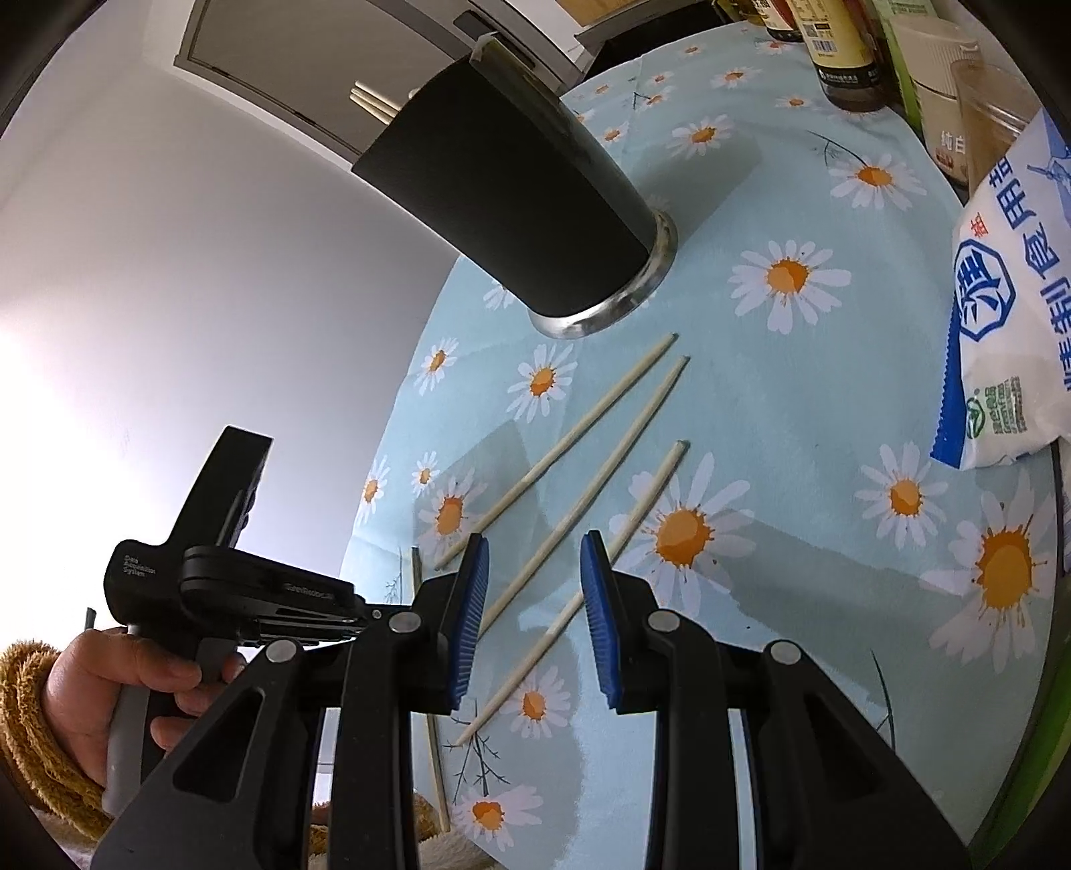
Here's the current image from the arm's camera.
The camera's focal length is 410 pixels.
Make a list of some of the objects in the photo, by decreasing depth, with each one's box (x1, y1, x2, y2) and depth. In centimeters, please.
- wooden chopstick: [434, 333, 677, 570], 19.9 cm
- wooden chopstick: [478, 357, 689, 637], 19.0 cm
- wooden chopstick: [454, 441, 689, 746], 17.2 cm
- black utensil holder: [353, 36, 676, 338], 15.0 cm

